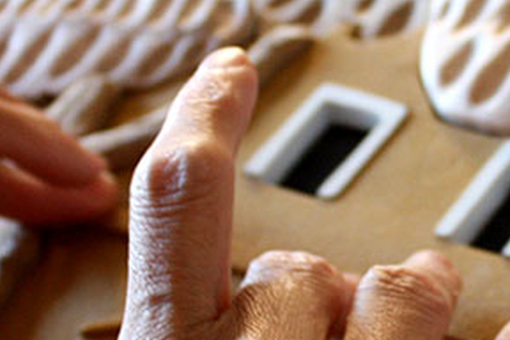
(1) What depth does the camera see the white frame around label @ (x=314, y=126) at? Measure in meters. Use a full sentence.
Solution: From the look of it, the white frame around label @ (x=314, y=126) is 0.396 meters from the camera.
